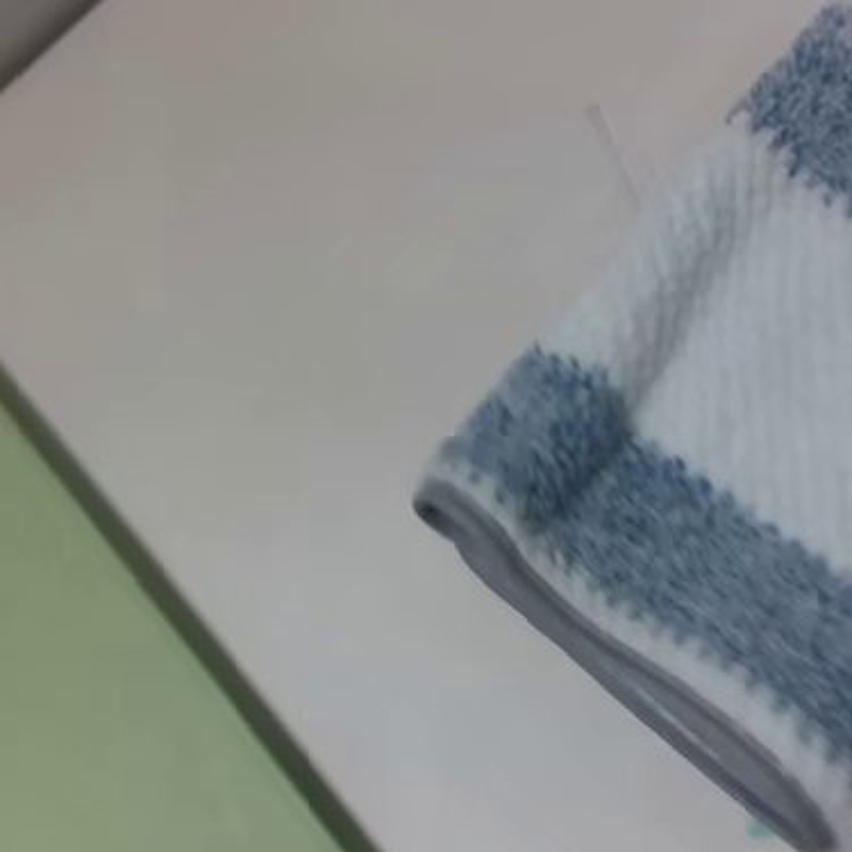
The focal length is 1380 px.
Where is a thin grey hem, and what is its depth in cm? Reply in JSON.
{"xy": [698, 732], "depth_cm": 38.2}
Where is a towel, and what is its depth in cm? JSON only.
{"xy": [830, 475], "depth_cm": 37.5}
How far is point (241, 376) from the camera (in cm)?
47.6
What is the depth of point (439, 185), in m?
0.482
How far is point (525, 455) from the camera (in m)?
0.379
